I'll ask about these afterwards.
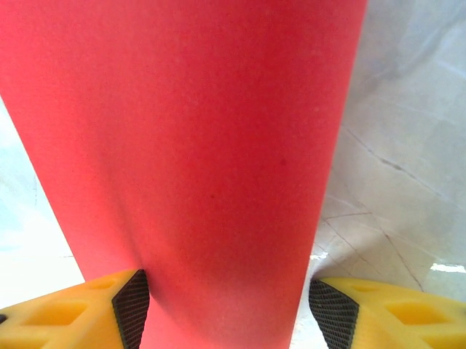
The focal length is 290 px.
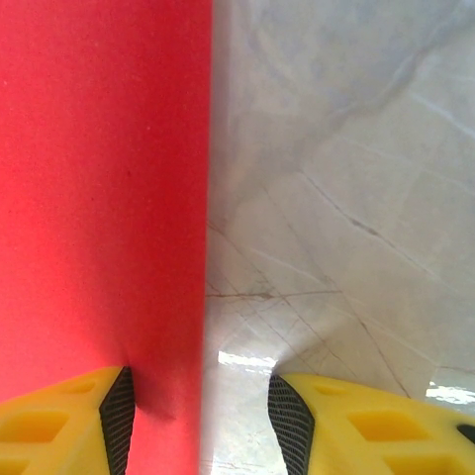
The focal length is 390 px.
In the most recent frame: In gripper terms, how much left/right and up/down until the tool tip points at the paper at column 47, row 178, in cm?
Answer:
left: 3.3 cm, then up: 4.8 cm
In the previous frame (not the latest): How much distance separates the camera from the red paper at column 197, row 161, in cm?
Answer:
6.8 cm
